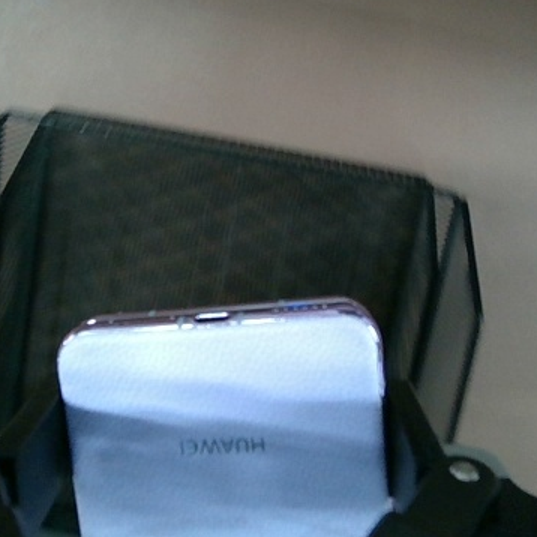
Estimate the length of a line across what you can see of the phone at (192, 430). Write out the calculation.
Physical span: about 7.3 cm
Edges: (71, 440), (381, 417)
Span in the image = sqrt((381 - 71)^2 + (440 - 417)^2) = 311 px
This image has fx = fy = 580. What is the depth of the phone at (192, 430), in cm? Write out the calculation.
Distance = focal length * physical span / span in the image = 580 * 7.3 / 311 = 13.6 cm
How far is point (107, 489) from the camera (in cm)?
13.7
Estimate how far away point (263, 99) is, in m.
0.362
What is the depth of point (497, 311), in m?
0.390
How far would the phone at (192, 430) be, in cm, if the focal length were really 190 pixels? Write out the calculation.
Distance = focal length * physical span / span in the image = 190 * 7.3 / 311 = 4.5 cm
